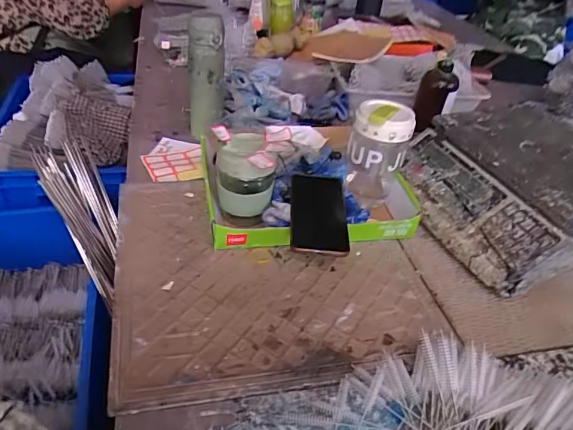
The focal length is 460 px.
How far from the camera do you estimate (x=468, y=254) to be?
0.62 m

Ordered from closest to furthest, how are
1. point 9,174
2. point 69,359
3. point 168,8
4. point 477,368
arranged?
point 477,368 < point 69,359 < point 9,174 < point 168,8

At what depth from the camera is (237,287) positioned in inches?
22.65

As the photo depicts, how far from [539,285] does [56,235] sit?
0.94 metres

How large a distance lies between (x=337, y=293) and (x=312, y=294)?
0.107 feet

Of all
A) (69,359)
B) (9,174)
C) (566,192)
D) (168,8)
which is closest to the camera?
(566,192)

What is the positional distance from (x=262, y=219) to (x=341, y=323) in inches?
7.26

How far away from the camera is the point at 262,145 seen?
607 mm

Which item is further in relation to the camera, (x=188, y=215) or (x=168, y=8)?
(x=168, y=8)

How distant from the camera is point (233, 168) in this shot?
59.2 centimetres

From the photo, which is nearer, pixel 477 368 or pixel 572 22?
pixel 477 368

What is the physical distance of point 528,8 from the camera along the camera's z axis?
5.586ft

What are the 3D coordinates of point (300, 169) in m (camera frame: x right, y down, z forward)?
(0.021, -0.068, 0.716)

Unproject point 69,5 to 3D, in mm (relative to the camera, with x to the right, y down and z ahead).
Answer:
(-608, -582, 1308)

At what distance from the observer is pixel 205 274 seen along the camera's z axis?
0.59 m

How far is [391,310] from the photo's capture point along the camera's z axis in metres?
0.57

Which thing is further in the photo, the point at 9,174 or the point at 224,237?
the point at 9,174

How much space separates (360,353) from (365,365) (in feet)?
0.06

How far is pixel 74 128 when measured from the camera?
109.7 cm

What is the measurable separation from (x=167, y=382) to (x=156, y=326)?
0.08m

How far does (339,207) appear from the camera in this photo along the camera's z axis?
64.2 centimetres

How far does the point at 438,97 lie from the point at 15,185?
0.91m

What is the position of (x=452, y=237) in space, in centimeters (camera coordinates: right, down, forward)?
(22.9, 3.3, 64.3)
